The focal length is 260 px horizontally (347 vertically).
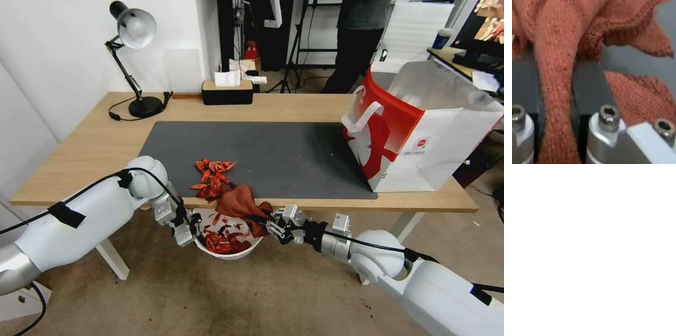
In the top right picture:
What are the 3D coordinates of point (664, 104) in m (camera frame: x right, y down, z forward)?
(0.031, 0.007, 0.136)

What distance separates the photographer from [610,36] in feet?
0.513

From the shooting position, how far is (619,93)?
0.424ft

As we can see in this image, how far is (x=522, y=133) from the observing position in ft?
0.273

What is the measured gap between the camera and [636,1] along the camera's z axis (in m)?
0.162

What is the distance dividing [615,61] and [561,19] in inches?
5.87

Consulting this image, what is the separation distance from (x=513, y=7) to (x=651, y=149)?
102 millimetres

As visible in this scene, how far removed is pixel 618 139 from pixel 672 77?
19.4 centimetres

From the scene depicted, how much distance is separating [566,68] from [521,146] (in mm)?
34

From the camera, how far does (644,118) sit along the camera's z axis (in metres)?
0.128

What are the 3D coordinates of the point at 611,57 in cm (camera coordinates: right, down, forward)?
(1.5, -1.8, 26.3)

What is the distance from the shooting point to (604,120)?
8.9 centimetres

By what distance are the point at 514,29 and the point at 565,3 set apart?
3.8cm

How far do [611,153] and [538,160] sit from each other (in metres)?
0.025

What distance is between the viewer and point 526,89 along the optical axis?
9.7 cm

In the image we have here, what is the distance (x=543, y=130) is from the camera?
9.3 centimetres

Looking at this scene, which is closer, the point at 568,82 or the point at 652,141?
the point at 652,141

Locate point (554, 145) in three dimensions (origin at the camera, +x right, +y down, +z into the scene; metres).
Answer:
(-0.014, 0.017, 0.091)

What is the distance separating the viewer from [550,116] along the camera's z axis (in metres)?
0.096
